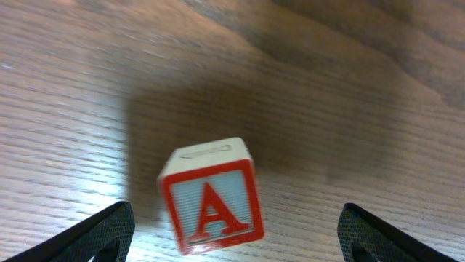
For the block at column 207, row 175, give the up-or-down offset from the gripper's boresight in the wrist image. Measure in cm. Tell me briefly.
Approximately 2.8cm up.
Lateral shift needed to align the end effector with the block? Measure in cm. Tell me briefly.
Looks like 0.7cm to the left.
